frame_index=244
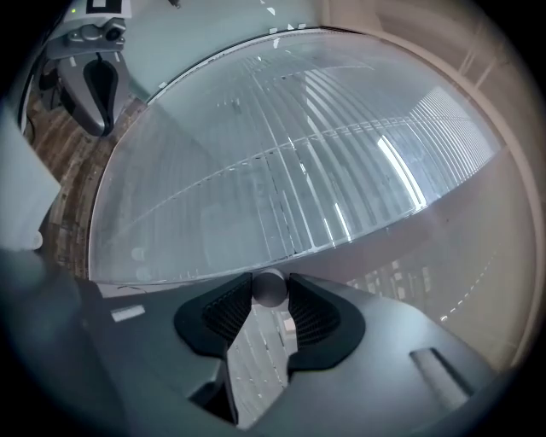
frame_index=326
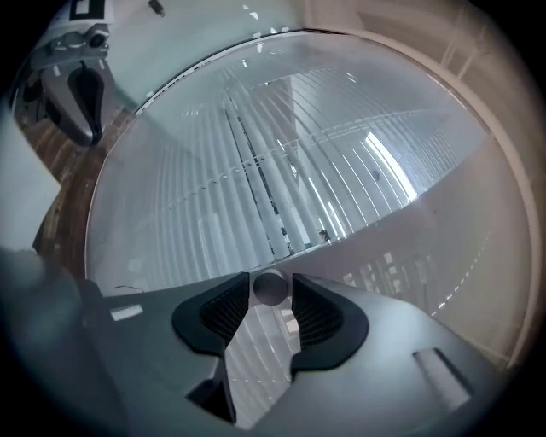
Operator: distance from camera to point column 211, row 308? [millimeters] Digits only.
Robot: 55
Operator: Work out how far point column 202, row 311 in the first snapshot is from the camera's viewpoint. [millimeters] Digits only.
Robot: 50
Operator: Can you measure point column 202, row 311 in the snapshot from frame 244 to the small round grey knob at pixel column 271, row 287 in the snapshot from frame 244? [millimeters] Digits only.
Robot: 58
